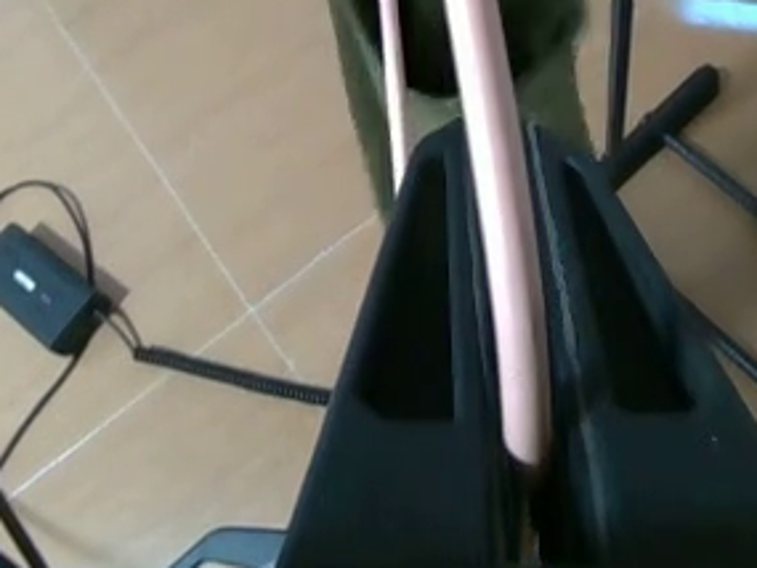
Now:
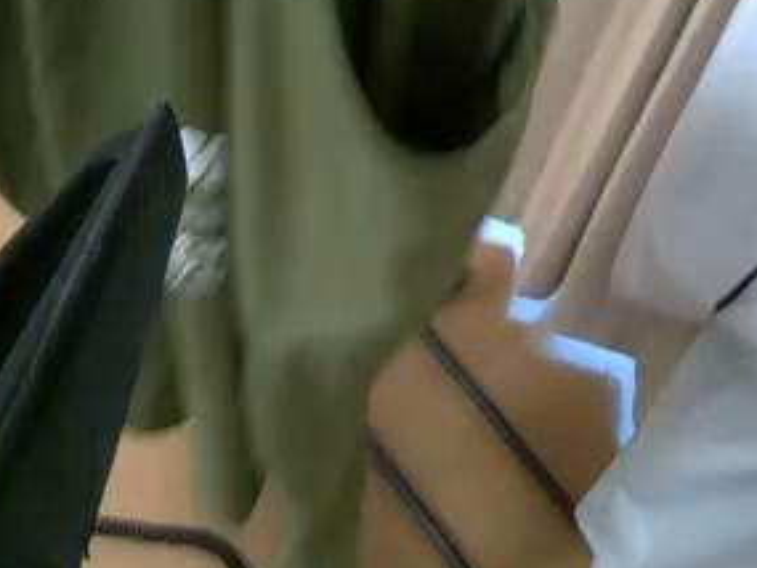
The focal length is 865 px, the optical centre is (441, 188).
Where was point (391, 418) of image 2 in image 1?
[673, 247]
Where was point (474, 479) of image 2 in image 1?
out of view
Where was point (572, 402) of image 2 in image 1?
out of view
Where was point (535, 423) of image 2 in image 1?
out of view
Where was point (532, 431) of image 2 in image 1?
out of view
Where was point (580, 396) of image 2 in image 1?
out of view
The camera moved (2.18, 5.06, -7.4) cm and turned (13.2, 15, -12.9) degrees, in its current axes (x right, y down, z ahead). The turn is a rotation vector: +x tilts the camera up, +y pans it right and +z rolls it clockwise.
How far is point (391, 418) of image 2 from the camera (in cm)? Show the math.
In image 1: (673, 247)
Lens distortion: small
Without the rotation = (673, 247) rotated by (-13.2, -15, 12.9) degrees = (406, 475)
Disparity in y = 475 - 418 = 57 px
Pixels from centre = 475 - 188 = 287 px
Depth = (focal length × move down - pixels from centre × move ahead) / disparity = (865 × 5.06 - 287 × (-7.4)) / 57 = (4376.9 - (-2123.8)) / 57 = 6500.7 / 57 = 114.0 cm
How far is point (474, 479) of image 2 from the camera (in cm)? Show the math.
In image 1: out of view, so can't triangulate
Depth by eye ≈ 109.0 cm
